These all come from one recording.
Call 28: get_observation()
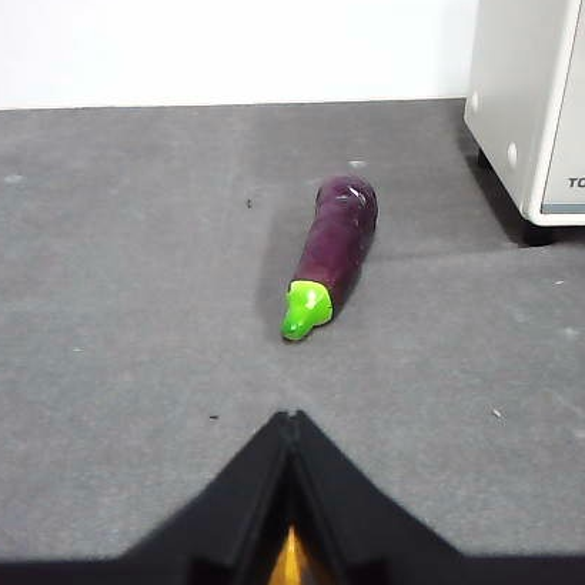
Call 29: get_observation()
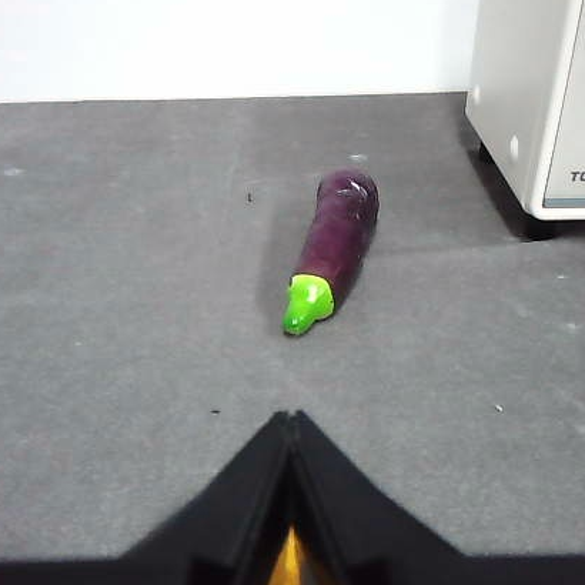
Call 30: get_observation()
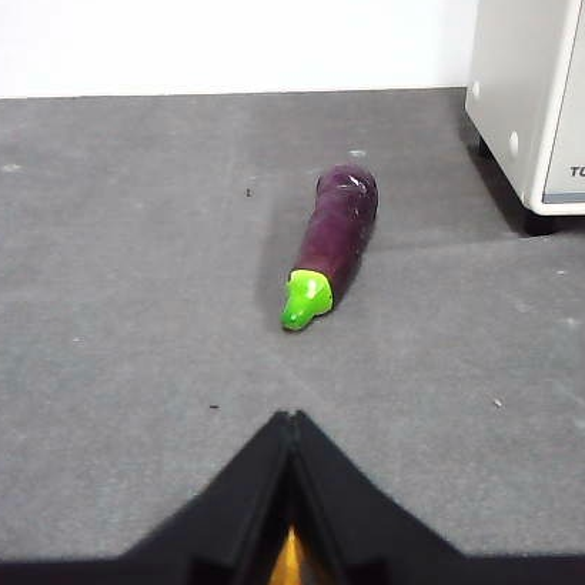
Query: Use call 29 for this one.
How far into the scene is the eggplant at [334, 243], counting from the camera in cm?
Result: Maybe 38.5 cm.
